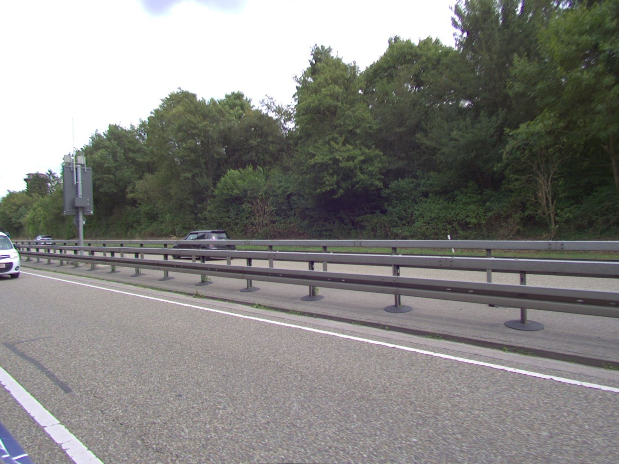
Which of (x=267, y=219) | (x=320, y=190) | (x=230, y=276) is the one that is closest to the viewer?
(x=230, y=276)

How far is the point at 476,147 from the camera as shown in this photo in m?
21.8

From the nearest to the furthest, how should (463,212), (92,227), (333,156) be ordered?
1. (463,212)
2. (333,156)
3. (92,227)

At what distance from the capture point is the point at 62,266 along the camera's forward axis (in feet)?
60.6

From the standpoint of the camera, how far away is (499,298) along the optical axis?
562 centimetres

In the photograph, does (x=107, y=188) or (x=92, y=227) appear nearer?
(x=107, y=188)

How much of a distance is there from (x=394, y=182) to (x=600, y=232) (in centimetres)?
1186

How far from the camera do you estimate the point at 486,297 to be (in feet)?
18.7

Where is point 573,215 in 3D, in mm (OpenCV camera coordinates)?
(12850, -809, 19357)

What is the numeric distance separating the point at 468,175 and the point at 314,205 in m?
11.0

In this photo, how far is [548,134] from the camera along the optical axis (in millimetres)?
18647

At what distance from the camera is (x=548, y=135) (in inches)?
737

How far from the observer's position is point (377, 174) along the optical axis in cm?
2513

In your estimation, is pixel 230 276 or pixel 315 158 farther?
pixel 315 158

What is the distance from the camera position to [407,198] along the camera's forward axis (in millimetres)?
25518

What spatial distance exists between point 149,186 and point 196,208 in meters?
8.74

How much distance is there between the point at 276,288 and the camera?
9.54 meters

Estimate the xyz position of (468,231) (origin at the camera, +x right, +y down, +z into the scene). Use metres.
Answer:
(9.44, 0.00, 23.41)

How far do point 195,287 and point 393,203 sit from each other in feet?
60.3

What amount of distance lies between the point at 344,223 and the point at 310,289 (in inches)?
787

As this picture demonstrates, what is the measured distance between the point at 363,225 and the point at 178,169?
2362 centimetres

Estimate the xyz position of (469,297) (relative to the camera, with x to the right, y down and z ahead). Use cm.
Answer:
(237, 95, 583)

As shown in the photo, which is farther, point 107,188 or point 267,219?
point 107,188
